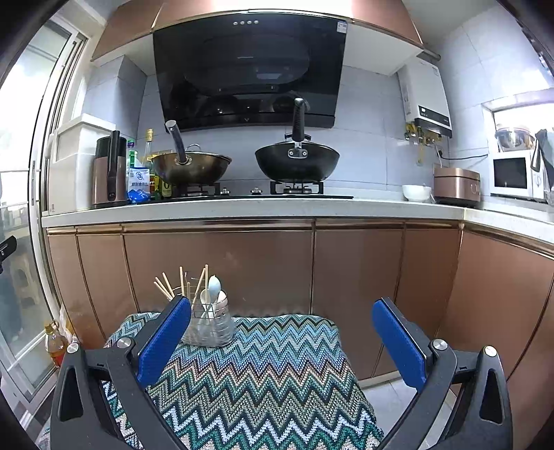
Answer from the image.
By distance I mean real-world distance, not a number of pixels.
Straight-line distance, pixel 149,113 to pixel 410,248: 1.476 metres.
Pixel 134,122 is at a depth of 0.891 metres.
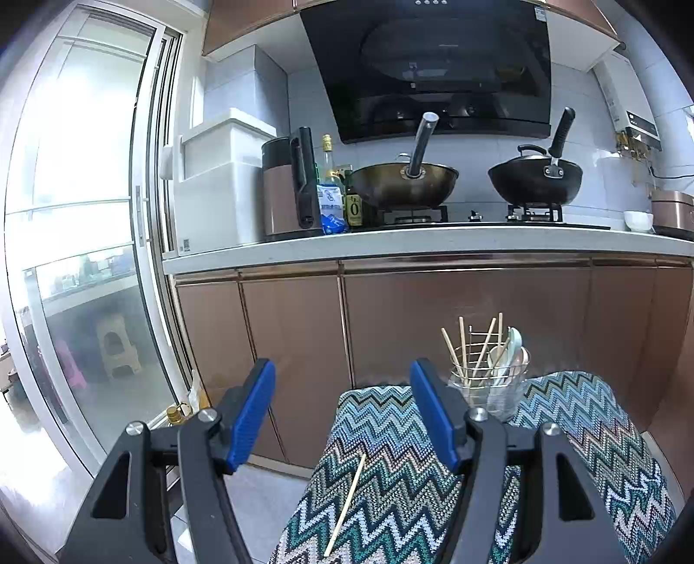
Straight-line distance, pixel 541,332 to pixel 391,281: 0.358 metres.
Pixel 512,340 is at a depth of 0.372 metres.
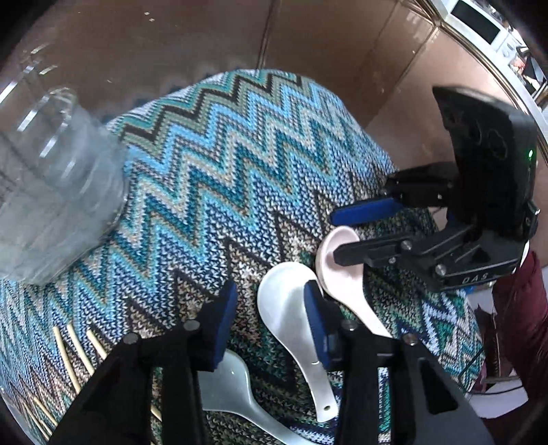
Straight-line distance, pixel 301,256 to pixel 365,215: 0.060 metres.
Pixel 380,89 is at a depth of 0.493 metres.
